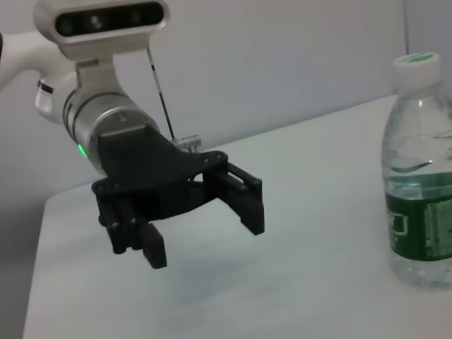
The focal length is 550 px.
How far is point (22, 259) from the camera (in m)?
0.859
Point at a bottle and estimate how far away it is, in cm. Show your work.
Pixel: (425, 180)
Edge pixels: (423, 53), (426, 286)
Size in the image = √((426 − 423)² + (286 − 53)²) = 233 px
Real size ≈ 17.9 cm
Distance from the camera = focal length × real size ÷ size in the image = 550 × 17.9 ÷ 233 = 42.3 cm
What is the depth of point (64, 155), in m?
0.818
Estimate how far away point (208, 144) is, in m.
0.878
